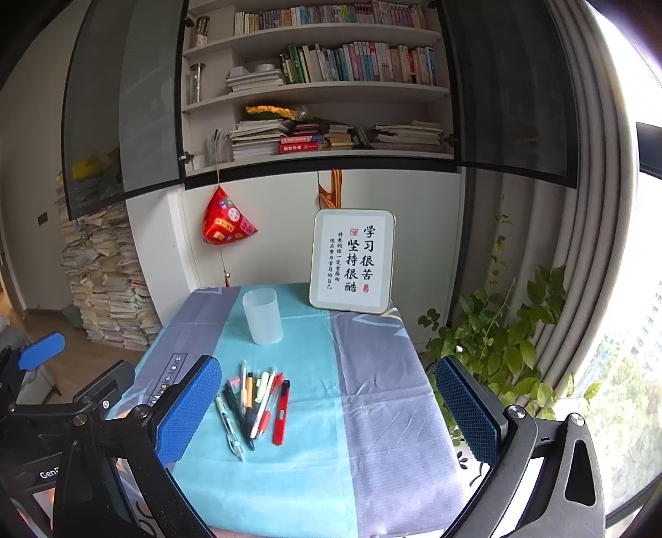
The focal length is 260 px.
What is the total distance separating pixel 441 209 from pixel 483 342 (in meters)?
0.52

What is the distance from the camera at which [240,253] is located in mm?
913

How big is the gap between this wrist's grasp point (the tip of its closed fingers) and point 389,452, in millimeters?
257

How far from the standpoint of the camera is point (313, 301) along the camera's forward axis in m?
0.62

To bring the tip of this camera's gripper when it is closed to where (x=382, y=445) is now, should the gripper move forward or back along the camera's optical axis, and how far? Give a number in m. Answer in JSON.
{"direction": "forward", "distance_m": 0.163}

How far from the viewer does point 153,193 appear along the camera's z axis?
2.400ft

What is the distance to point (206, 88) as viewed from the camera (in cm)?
68.4

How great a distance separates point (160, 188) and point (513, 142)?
1.09 m

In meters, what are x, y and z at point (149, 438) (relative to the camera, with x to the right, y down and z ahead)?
(-0.055, 0.047, 0.052)

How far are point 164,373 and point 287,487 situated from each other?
1.106 feet

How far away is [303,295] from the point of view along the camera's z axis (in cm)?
68.0

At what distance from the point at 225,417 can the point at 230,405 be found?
0.095ft

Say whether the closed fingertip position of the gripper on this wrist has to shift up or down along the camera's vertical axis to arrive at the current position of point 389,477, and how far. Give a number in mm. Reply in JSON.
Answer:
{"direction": "down", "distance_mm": 208}

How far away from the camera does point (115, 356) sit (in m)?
1.12

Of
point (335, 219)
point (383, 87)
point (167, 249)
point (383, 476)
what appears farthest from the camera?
point (167, 249)

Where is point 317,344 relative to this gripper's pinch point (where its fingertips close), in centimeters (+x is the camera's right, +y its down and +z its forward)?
(-2.4, 8.6, 37.2)

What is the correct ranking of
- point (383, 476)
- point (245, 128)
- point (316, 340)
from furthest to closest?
point (245, 128)
point (316, 340)
point (383, 476)

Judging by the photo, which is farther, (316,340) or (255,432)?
(316,340)

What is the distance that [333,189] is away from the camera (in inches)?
32.12

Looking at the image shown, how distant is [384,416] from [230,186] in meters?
0.83

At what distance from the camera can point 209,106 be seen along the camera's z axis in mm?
712

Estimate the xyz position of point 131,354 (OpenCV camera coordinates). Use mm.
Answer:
(-1190, 430, 1150)

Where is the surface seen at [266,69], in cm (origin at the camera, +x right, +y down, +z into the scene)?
(-25.4, -86.7, 74.5)

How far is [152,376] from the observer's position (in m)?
0.40

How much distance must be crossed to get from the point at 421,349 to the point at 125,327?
164.1 cm

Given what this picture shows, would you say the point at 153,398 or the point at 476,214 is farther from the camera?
the point at 476,214

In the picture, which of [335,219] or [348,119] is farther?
[348,119]
